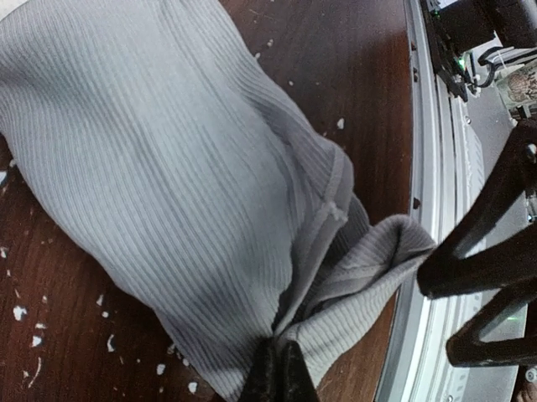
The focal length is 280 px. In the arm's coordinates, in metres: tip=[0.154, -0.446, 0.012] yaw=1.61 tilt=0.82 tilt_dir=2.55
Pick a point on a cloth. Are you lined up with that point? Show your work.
Cloth: pixel (178, 165)
Spot straight below the gripper: (271, 349)
Error right in the picture ~ -0.042 m
Error up in the picture ~ 0.056 m
Picture right, in the arm's axes = (cos(yaw), sin(yaw)) = (cos(1.61), sin(1.61)) = (-0.039, 0.999)
Picture up, in the arm's axes = (-sin(yaw), cos(yaw)) = (-0.999, -0.039)
Move = error right * picture right + error up * picture up = -0.042 * (-0.039, 0.999) + 0.056 * (-0.999, -0.039) = (-0.054, -0.044) m
Goal = tip + move = (0.154, -0.446) + (-0.054, -0.044) = (0.100, -0.490) m
Length of the move = sqrt((-0.054)**2 + (-0.044)**2) = 0.070 m
Lined up (within 0.02 m)? 0.070 >= 0.02, so no
